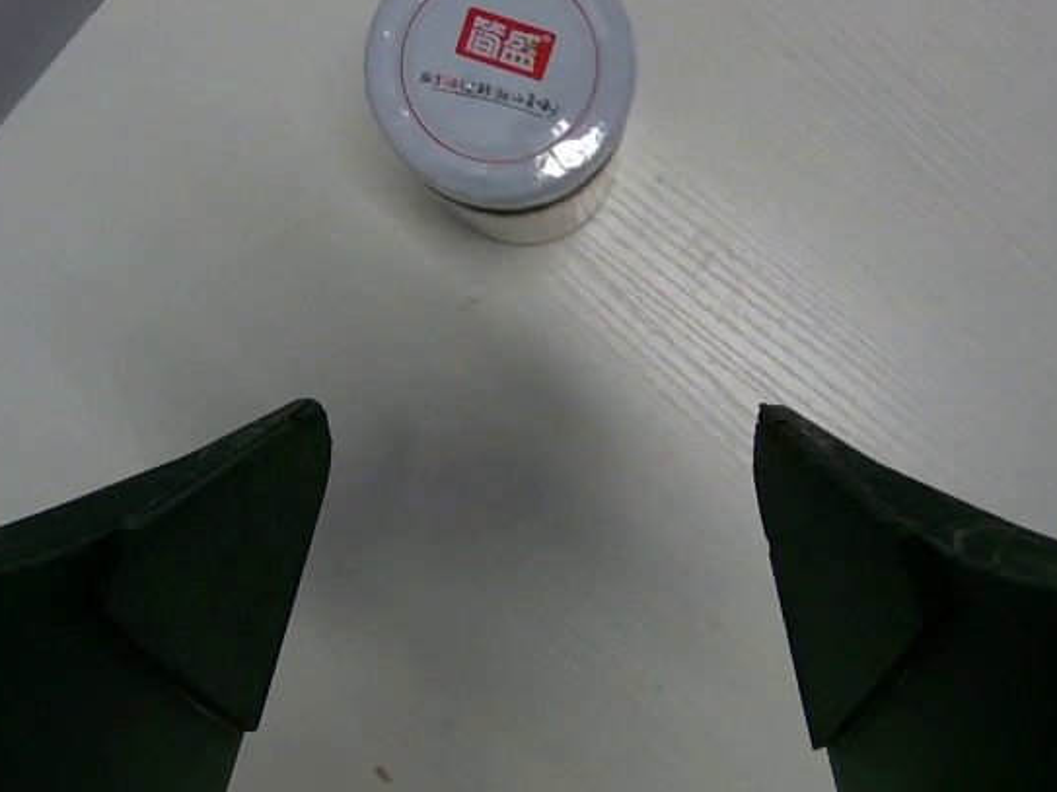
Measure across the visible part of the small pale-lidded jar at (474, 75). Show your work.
Actual size ~ 6.1 cm
Edge pixels: (367, 45), (628, 118)
Apparent size = sqrt((628 - 367)**2 + (118 - 45)**2) = 271 px
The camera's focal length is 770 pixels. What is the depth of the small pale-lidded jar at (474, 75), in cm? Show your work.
Distance from the camera = focal length * actual size / apparent size = 770 * 6.1 / 271 = 17.3 cm
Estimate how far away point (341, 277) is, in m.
0.266
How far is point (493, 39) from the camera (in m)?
0.170
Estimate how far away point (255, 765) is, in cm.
26.6
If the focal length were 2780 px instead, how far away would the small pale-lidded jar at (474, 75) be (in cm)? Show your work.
Distance from the camera = focal length * actual size / apparent size = 2780 * 6.1 / 271 = 62.6 cm
